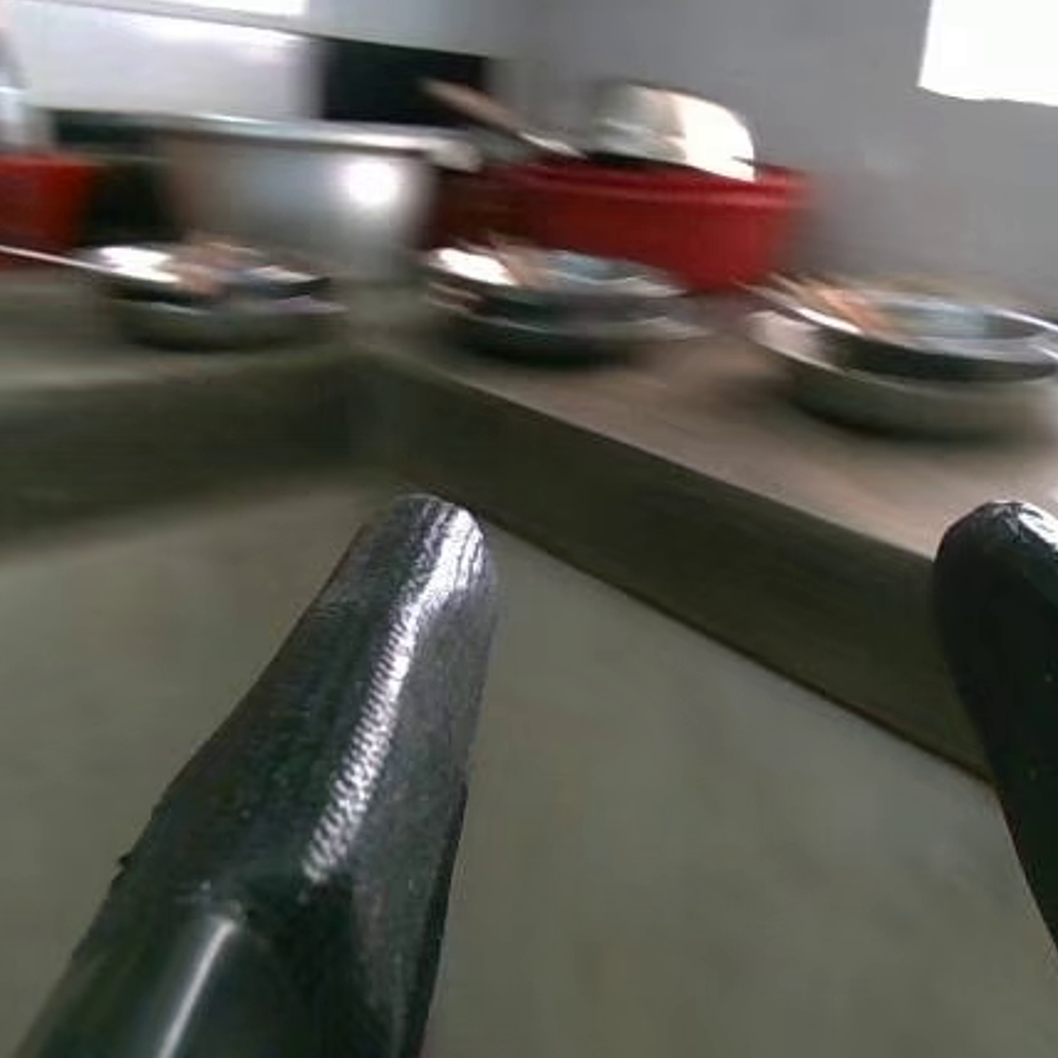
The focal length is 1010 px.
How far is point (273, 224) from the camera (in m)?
0.802
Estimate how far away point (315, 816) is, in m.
0.057
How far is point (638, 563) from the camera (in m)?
0.515
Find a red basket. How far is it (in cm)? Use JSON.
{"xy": [707, 229], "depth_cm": 86.8}
